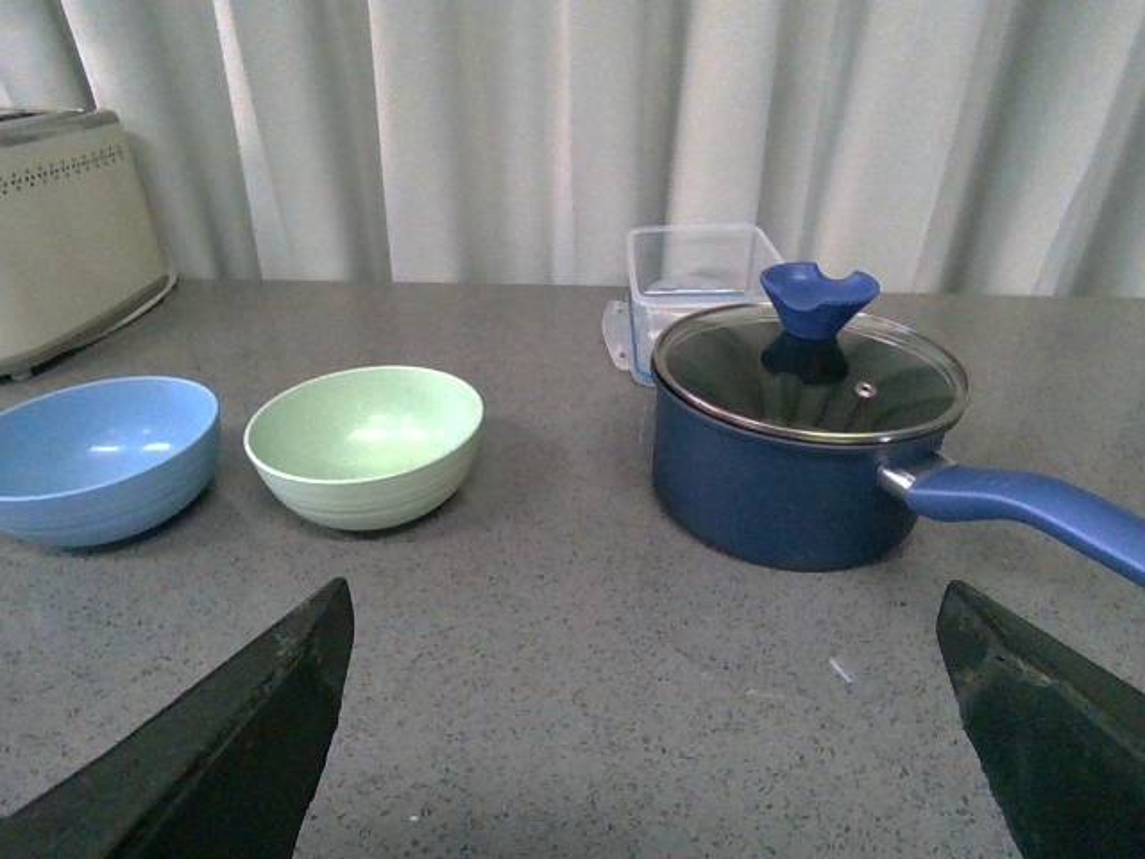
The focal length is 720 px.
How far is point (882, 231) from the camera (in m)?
0.729
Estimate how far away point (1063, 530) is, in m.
0.265
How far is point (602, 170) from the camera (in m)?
0.706
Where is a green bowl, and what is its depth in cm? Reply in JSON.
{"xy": [367, 446], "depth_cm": 46.7}
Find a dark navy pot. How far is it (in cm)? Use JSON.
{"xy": [811, 439], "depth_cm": 32.7}
